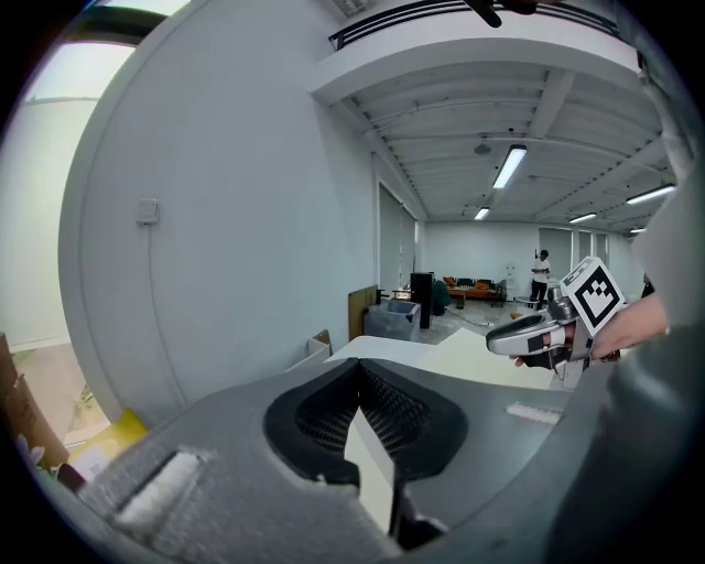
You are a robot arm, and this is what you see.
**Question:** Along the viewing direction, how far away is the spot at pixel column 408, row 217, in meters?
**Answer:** 4.006 meters.

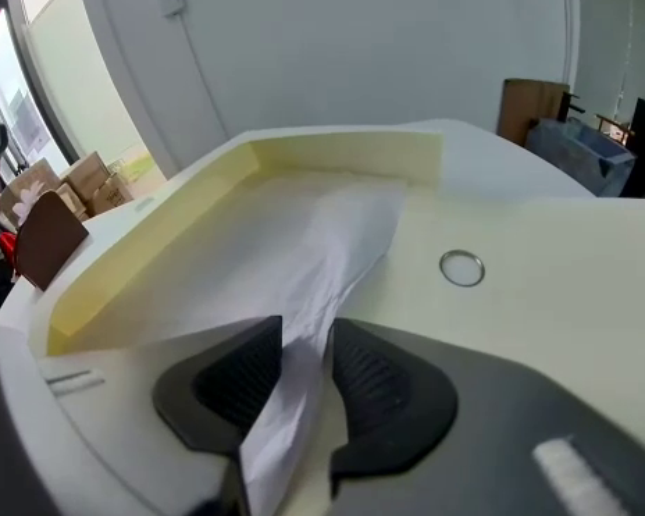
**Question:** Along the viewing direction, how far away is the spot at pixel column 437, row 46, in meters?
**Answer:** 0.512 meters.

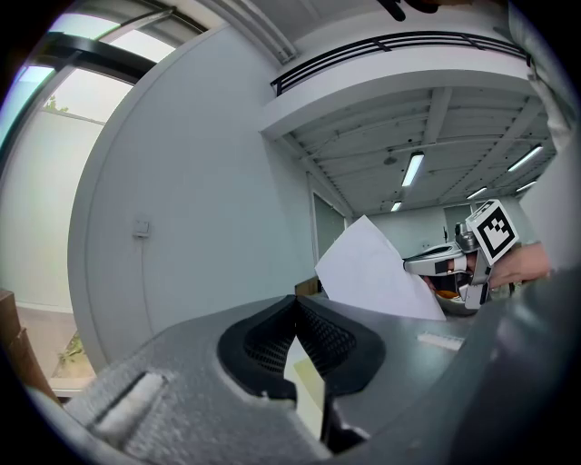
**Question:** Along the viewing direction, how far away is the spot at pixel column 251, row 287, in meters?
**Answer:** 1.006 meters.

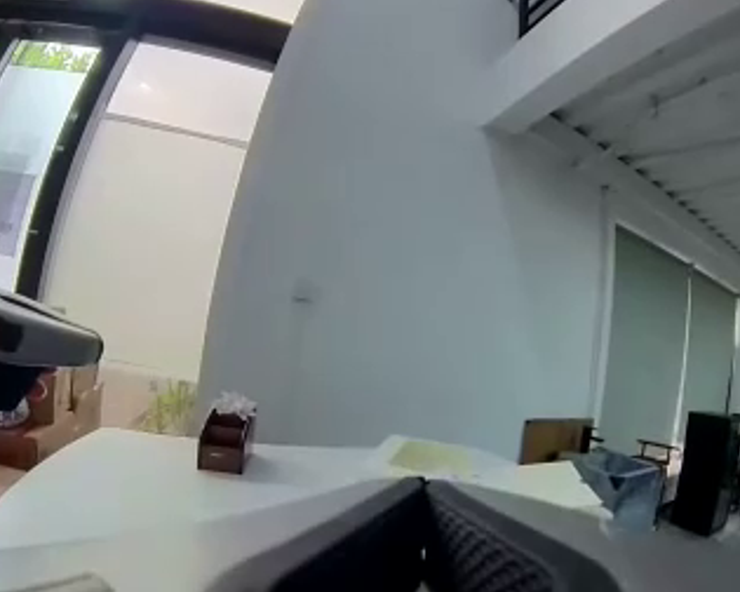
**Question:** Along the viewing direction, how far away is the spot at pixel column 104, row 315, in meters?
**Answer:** 1.570 meters.

